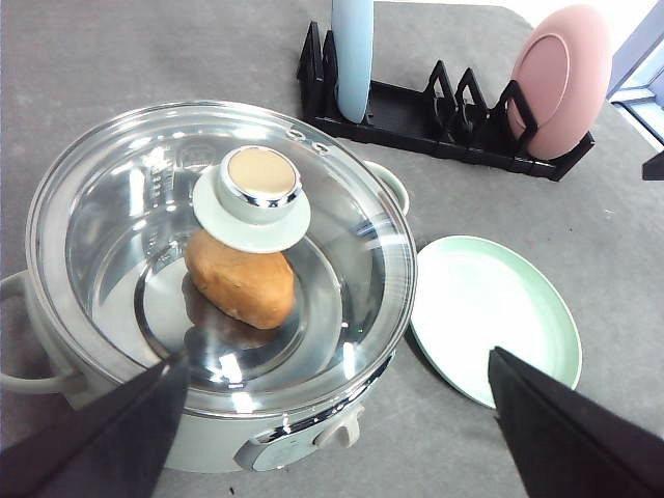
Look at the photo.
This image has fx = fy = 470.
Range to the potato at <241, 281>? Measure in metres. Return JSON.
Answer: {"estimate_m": 0.336}
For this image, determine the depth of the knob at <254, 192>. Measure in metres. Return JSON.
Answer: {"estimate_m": 0.260}
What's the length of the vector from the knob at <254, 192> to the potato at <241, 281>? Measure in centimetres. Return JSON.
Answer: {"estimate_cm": 9.6}
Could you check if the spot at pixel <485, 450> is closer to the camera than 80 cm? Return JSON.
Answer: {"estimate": true}
